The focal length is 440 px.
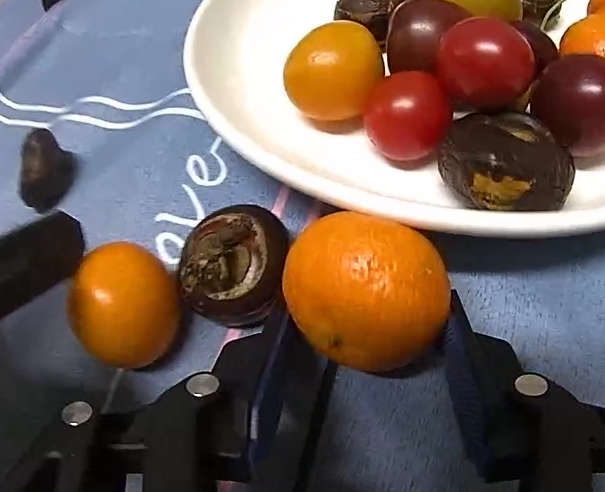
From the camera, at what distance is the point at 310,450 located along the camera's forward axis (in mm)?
112

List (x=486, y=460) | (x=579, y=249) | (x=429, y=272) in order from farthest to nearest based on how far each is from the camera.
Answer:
(x=579, y=249) → (x=429, y=272) → (x=486, y=460)

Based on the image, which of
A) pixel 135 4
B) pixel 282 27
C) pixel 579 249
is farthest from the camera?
pixel 135 4

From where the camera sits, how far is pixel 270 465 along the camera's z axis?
0.111 metres

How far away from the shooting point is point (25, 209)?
0.607 ft

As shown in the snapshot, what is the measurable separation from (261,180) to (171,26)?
0.157 m

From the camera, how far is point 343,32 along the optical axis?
0.141m

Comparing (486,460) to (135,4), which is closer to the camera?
(486,460)

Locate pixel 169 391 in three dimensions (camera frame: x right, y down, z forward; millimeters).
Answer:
(-27, 29, 81)

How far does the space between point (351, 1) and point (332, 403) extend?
0.165m

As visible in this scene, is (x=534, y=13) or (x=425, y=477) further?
(x=534, y=13)

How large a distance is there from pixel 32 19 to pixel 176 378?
40.2 centimetres

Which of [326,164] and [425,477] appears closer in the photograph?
[425,477]

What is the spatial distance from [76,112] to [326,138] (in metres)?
0.154

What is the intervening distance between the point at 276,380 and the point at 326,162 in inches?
3.28

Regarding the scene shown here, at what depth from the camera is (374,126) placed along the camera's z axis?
0.449 ft

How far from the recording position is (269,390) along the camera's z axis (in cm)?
8.7

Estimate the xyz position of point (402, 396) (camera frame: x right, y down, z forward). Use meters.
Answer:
(0.026, 0.043, 0.114)

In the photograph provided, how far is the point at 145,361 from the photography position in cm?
12.5

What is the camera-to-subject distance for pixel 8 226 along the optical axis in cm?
18.1

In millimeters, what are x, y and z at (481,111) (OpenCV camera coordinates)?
(55, -41, 121)

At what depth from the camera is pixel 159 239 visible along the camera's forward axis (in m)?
0.158
